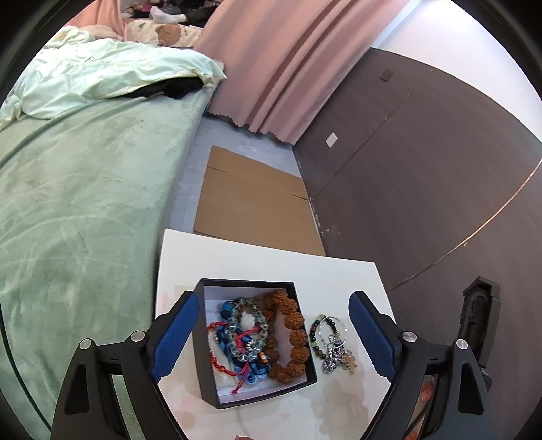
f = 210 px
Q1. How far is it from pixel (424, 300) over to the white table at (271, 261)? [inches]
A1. approximately 25.2 inches

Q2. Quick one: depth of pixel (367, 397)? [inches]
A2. approximately 9.3 inches

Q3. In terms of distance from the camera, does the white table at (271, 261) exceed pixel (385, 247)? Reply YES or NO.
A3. NO

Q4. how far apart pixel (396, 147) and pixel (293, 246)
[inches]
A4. approximately 28.0 inches

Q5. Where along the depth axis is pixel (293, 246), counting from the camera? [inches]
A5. approximately 40.1 inches

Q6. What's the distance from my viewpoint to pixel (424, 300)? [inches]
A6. approximately 22.7 inches

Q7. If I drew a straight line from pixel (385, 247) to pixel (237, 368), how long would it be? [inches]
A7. approximately 31.5 inches

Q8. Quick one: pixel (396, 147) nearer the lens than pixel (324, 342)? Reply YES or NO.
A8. NO

